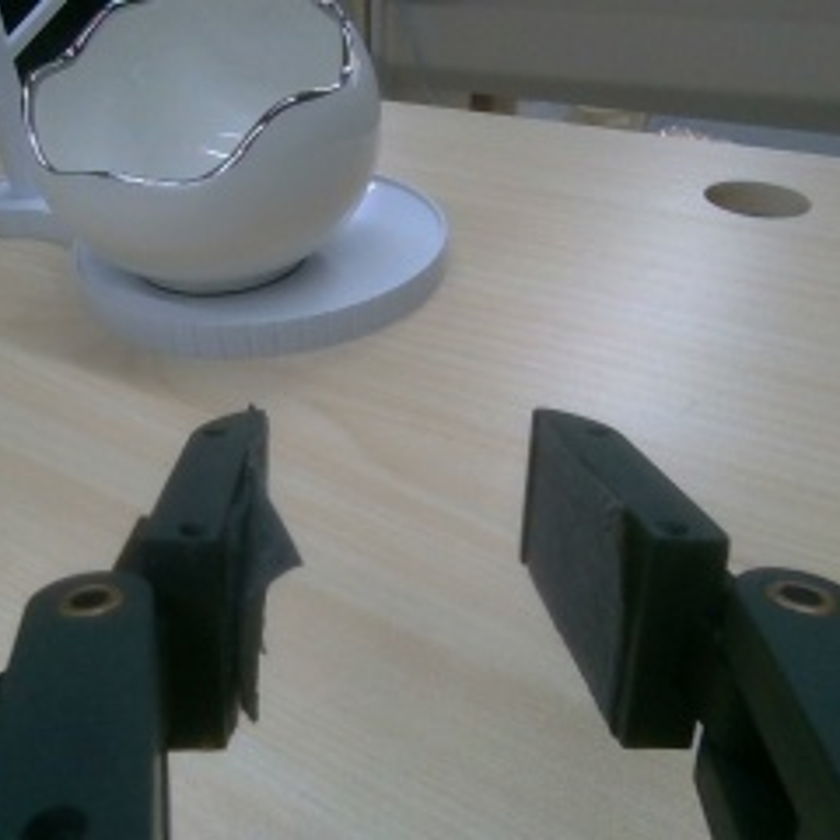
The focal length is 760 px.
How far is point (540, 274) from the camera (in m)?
0.34
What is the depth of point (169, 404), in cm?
27.1
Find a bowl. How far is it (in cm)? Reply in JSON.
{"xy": [201, 113], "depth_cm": 33.4}
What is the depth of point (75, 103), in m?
0.30
